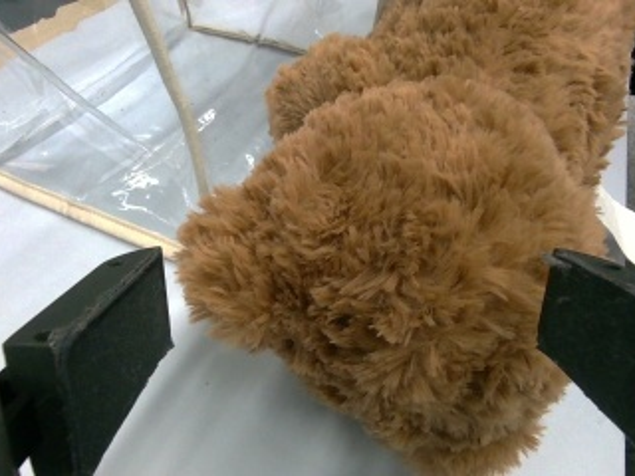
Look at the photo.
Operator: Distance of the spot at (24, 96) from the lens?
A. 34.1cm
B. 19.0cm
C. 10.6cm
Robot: A. 34.1cm
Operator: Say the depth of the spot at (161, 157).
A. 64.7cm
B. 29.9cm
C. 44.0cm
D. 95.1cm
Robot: B. 29.9cm
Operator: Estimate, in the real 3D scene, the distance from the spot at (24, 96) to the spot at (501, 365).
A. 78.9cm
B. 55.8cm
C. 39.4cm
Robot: C. 39.4cm
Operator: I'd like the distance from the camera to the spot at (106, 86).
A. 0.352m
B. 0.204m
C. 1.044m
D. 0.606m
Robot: A. 0.352m
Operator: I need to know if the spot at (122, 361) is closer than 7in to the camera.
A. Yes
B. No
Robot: A. Yes
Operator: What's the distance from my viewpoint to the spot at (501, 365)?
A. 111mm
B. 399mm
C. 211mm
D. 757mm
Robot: A. 111mm
